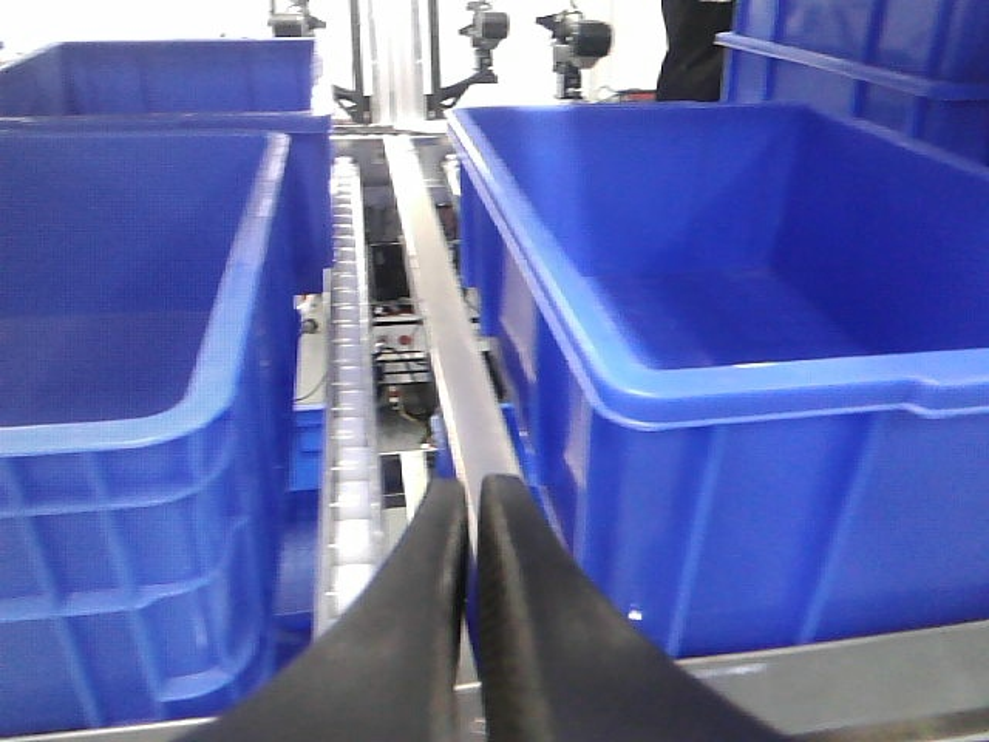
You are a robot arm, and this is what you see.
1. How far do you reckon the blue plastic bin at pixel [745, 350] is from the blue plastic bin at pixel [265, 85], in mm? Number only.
759
